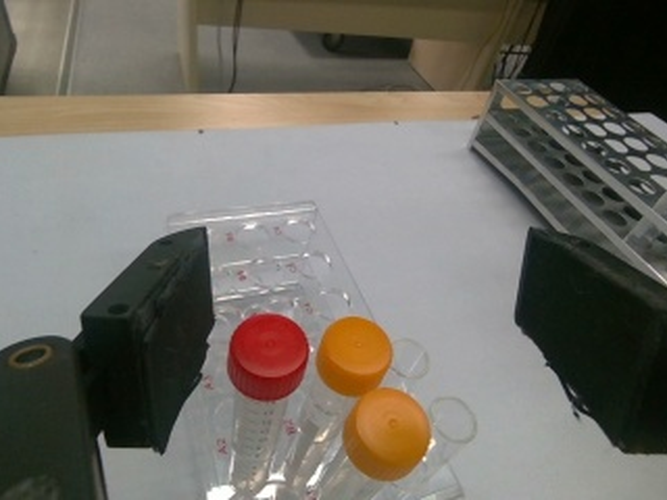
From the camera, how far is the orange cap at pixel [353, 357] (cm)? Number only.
12.5
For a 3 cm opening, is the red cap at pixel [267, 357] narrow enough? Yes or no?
Yes
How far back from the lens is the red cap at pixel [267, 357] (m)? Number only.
0.114
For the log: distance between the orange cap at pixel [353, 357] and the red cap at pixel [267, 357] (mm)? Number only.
25
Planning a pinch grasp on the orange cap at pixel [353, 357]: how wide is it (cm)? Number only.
1.9
